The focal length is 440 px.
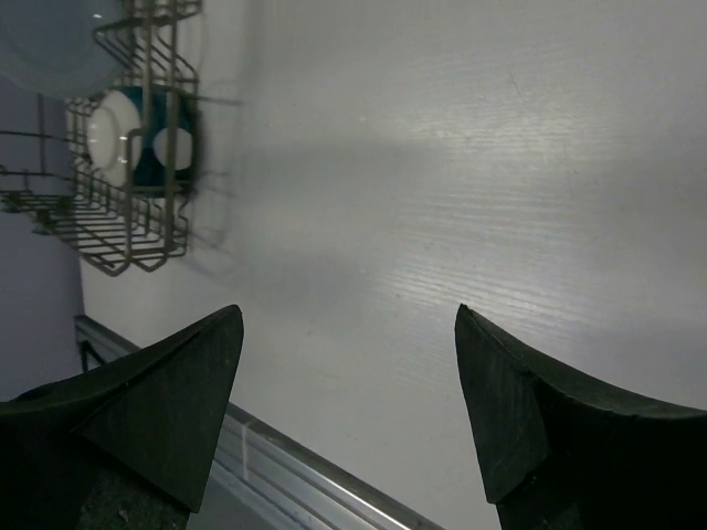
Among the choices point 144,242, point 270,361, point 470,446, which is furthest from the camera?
point 144,242

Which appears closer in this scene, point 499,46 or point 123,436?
point 123,436

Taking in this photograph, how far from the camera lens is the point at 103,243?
472 millimetres

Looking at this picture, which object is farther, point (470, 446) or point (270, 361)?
point (270, 361)

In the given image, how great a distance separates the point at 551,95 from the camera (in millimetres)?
222

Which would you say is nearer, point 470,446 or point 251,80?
point 470,446

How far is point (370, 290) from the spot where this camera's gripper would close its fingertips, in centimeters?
16.7

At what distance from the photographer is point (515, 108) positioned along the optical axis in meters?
0.235

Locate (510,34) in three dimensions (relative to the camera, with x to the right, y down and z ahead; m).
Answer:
(0.080, -0.123, 0.232)

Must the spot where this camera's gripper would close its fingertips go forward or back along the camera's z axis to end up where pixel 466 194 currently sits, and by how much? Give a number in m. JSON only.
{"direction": "forward", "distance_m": 0.110}

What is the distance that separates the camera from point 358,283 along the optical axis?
32.2 centimetres

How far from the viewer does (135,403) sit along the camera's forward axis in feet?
0.265

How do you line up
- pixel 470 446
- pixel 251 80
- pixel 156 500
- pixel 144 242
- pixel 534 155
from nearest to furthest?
pixel 156 500 < pixel 534 155 < pixel 470 446 < pixel 251 80 < pixel 144 242

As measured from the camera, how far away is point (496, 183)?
24.6 centimetres

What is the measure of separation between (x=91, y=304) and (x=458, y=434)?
0.669m

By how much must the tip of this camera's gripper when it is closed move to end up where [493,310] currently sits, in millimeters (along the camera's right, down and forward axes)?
(83, 10, 107)

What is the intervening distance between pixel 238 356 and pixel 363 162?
0.198m

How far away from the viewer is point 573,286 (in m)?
0.226

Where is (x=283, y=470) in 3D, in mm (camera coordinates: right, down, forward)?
(-75, 198, 410)

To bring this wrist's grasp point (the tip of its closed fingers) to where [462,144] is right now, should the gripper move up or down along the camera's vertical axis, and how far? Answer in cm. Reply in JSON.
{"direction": "up", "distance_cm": 8.9}

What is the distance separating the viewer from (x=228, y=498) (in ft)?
1.587

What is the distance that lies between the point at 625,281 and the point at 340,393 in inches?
8.82

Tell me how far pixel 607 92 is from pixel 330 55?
19.1 cm

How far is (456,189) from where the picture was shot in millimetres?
262

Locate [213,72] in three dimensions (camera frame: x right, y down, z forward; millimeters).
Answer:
(-141, -182, 411)

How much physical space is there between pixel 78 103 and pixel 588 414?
0.753 meters

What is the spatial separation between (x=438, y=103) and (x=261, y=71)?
0.588 ft
